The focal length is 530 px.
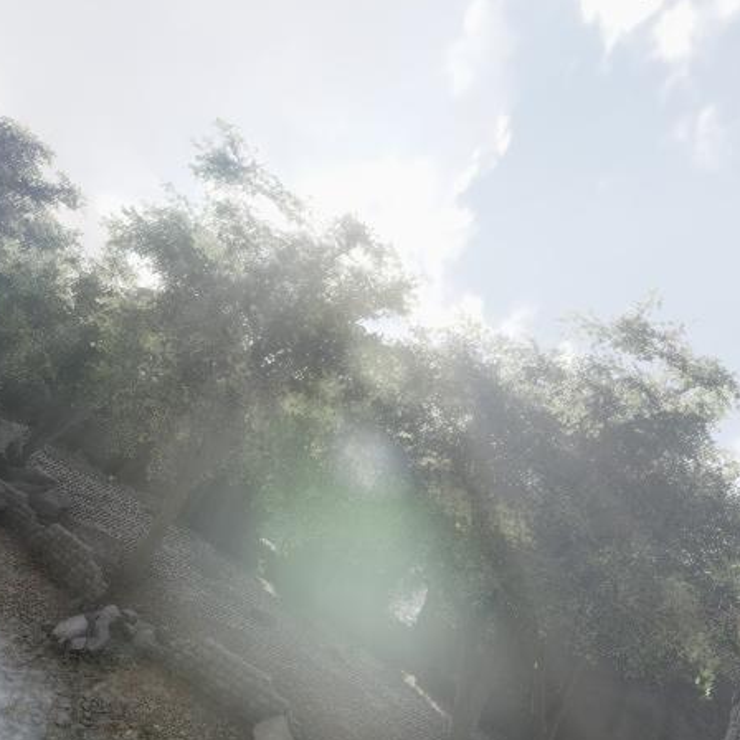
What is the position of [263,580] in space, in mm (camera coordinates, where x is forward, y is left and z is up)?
(25119, 5174, -10339)

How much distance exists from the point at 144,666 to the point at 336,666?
24.9ft

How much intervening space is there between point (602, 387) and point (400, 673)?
52.5 feet

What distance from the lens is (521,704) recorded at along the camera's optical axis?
69.3 ft

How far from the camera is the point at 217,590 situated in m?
17.8

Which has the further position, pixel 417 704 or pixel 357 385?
pixel 417 704

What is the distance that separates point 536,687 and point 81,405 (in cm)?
1955

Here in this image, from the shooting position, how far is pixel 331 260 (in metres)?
15.1

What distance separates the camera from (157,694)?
10.3 metres

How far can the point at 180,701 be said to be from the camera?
10438mm

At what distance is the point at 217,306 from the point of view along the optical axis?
1646 centimetres

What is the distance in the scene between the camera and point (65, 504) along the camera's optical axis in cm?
1687

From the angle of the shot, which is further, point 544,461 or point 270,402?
point 544,461

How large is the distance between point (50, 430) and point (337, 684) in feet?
91.5

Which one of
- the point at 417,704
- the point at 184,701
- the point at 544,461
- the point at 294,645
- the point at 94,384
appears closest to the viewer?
the point at 184,701

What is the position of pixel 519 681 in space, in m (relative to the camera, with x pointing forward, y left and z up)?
(21.48, -6.36, -13.28)

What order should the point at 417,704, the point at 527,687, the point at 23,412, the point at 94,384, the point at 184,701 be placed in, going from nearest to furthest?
1. the point at 184,701
2. the point at 417,704
3. the point at 94,384
4. the point at 527,687
5. the point at 23,412

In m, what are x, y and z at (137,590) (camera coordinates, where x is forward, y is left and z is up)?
(14.14, 6.35, -6.08)

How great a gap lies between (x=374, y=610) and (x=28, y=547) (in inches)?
630

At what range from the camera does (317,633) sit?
20.2 metres

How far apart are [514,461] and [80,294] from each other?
57.3 feet

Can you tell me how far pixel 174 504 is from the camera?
581 inches
